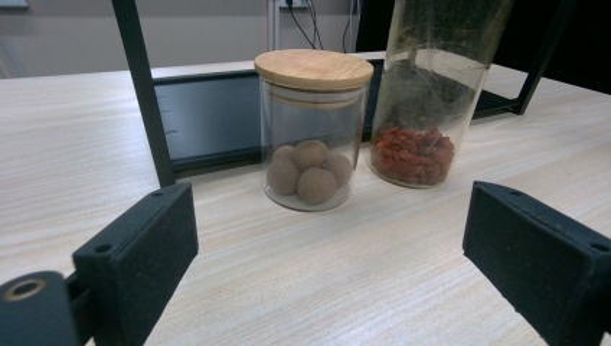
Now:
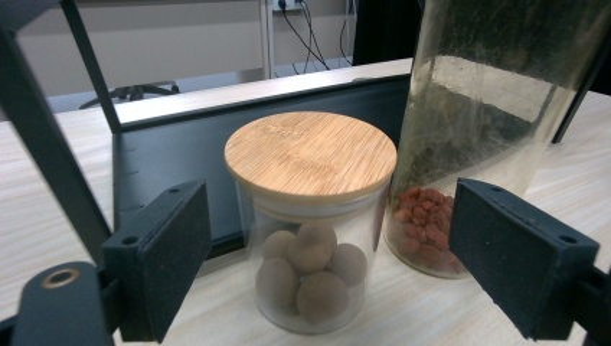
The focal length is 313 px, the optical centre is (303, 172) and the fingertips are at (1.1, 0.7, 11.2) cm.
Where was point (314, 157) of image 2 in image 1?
[316, 66]
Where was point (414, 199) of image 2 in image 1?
[393, 135]
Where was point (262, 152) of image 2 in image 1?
[281, 62]
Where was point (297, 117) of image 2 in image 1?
[304, 51]
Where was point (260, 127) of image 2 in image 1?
[278, 53]
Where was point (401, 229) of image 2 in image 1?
[380, 154]
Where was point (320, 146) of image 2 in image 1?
[321, 63]
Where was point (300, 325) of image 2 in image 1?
[300, 205]
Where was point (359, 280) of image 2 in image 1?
[345, 177]
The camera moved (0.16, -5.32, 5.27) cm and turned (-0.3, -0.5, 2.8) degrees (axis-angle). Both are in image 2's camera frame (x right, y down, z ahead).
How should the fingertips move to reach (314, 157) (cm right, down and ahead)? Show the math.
Same point in image 1: (316, 66)
Lens distortion: small
With the camera's turn undone = (316, 66) rotated by (0.3, 0.5, -2.8) degrees = (314, 64)
Shift in y = 64 - 157 = -93 px
Pixels from centre = 64 - 172 = -108 px
Depth = (focal length × move down - pixels from centre × move ahead) / shift = (313 × (-5.32) - (-108) × 5.27) / (-93) = (-1665.16 - (-569.16)) / (-93) = -1096 / (-93) = 11.8 cm
Right of the camera = (x - centre x) × depth / focal length = (314 - 303) × 11.8 / 313 = 0.4 cm
Down from the camera = (y - centre y) × depth / focal length = (157 - 172) × 11.8 / 313 = -0.6 cm
Offset = (right, down, depth) - fingertips = (0.4, -0.6, 11.8) - (1.1, 0.7, 11.2) = (-0.7, -1.3, 0.6) cm
Would the fingertips close on that exact spot? maybe
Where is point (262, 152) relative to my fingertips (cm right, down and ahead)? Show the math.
Same point in image 1: (281, 62)
Lens distortion: small
With the camera's turn undone = (281, 62) rotated by (0.3, 0.5, -2.8) degrees = (278, 61)
Shift in y = 61 - 152 = -91 px
Pixels from centre = 61 - 172 = -111 px
Depth = (focal length × move down - pixels from centre × move ahead) / shift = (313 × (-5.32) - (-111) × 5.27) / (-91) = (-1665.16 - (-584.97)) / (-91) = -1080.19 / (-91) = 11.9 cm
Right of the camera = (x - centre x) × depth / focal length = (262 - 303) × 11.9 / 313 = -1.6 cm
Down from the camera = (y - centre y) × depth / focal length = (152 - 172) × 11.9 / 313 = -0.8 cm
Offset = (right, down, depth) - fingertips = (-1.6, -0.8, 11.9) - (1.1, 0.7, 11.2) = (-2.7, -1.5, 0.7) cm
Would the fingertips close on that exact spot? maybe
